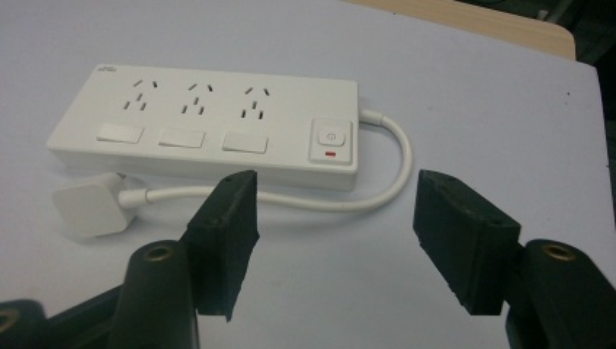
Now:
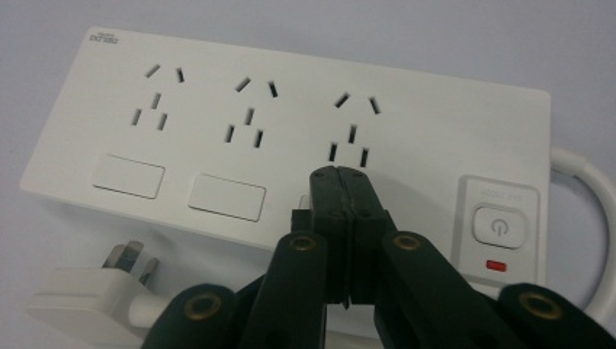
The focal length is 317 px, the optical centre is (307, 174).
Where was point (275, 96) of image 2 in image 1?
[211, 91]
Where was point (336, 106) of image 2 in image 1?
[245, 94]
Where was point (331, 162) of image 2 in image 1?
[243, 118]
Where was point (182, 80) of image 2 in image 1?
[156, 86]
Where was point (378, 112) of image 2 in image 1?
[268, 95]
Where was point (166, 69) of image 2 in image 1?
[146, 81]
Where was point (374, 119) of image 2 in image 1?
[266, 98]
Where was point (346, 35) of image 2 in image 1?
[256, 70]
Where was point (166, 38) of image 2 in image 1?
[146, 68]
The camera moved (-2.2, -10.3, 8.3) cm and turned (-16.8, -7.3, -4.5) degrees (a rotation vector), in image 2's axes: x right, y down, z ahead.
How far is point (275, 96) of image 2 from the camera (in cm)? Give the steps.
Same point in image 1: (211, 91)
Lens distortion: small
Without the rotation = (211, 91) rotated by (16.8, 7.3, 4.5) degrees = (255, -22)
Parallax in y = -22 − 96 = -118 px
Pixels from centre = -22 − 174 = -196 px
Depth = (focal length × move down − pixels from centre × move ahead) ÷ parallax = (317 × (-10.3) − (-196) × 8.3) ÷ (-118) = (-3265.1 − (-1626.8)) ÷ (-118) = -1638.3 ÷ (-118) = 13.9 cm
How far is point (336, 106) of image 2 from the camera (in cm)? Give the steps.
Same point in image 1: (245, 94)
Lens distortion: small
Without the rotation = (245, 94) rotated by (16.8, 7.3, 4.5) degrees = (292, -18)
Parallax in y = -18 − 106 = -124 px
Pixels from centre = -18 − 174 = -192 px
Depth = (focal length × move down − pixels from centre × move ahead) ÷ parallax = (317 × (-10.3) − (-192) × 8.3) ÷ (-124) = (-3265.1 − (-1593.6)) ÷ (-124) = -1671.5 ÷ (-124) = 13.5 cm
